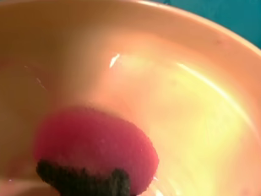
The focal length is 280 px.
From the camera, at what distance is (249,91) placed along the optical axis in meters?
0.097

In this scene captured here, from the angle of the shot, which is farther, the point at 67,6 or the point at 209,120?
the point at 209,120

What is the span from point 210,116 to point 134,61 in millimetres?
34

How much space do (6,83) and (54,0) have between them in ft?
0.100

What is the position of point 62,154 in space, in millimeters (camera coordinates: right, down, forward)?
(-21, 17, 82)

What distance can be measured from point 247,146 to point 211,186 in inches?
0.79

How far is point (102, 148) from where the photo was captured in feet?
0.275

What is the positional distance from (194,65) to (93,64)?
1.29 inches

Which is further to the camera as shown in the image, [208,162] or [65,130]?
[208,162]

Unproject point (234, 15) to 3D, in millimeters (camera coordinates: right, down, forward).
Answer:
(42, -34, 117)

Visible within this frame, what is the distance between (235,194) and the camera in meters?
0.111

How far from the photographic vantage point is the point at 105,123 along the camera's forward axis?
88 mm

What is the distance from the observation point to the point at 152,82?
3.61 inches

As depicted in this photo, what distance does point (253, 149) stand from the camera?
0.350ft

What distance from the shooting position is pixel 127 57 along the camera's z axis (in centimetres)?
8.8

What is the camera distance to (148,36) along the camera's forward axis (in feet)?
0.278

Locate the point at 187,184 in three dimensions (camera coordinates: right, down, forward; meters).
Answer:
(0.021, 0.032, 0.107)

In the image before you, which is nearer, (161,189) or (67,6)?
(67,6)

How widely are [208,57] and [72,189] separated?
0.058m

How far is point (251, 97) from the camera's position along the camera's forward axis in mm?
98
